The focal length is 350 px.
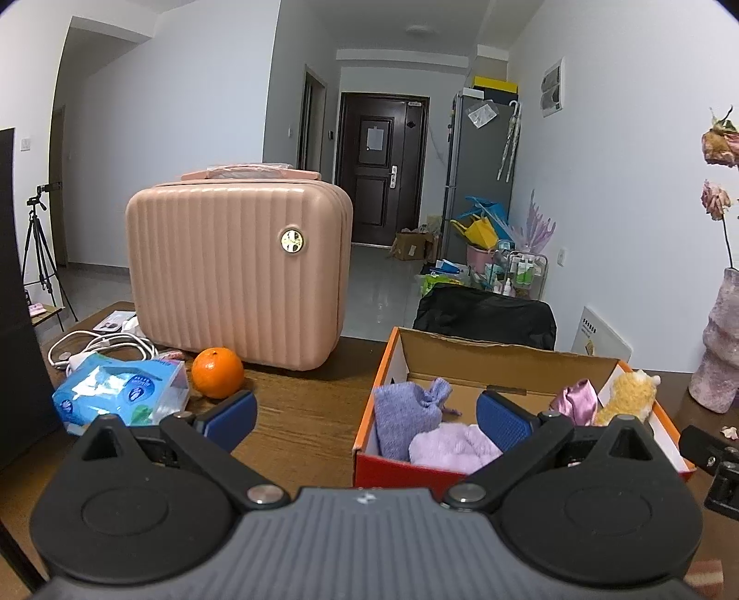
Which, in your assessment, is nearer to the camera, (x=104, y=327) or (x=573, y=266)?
(x=104, y=327)

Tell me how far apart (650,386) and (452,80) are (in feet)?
15.67

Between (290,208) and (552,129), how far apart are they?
7.007ft

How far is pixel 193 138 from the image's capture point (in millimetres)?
2359

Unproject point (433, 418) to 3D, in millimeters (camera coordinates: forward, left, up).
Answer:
(304, -60, -101)

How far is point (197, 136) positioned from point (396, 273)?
243.3cm

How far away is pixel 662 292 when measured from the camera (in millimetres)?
795

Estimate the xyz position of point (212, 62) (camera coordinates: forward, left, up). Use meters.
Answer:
(2.093, 1.279, 2.034)

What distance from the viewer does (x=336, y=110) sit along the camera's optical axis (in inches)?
162.57

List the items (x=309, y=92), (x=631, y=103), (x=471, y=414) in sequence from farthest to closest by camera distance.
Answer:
(x=309, y=92) → (x=631, y=103) → (x=471, y=414)

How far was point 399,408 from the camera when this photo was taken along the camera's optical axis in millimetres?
281

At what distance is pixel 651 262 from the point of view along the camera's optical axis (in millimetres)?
859

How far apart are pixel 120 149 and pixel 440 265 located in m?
3.24

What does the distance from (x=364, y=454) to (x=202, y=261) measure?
0.30 meters

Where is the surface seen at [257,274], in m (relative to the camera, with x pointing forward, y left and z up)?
(0.384, 0.127, 0.040)

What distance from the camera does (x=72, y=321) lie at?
6.763ft

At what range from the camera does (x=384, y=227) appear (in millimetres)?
4739

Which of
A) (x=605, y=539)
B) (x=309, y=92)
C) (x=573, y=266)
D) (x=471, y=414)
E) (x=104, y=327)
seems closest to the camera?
(x=605, y=539)

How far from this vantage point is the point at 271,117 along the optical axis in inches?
94.04

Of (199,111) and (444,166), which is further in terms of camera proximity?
(444,166)

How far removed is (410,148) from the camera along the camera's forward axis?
4.29 meters

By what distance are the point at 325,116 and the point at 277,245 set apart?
409.6 cm

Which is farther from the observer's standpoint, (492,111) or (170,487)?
(492,111)
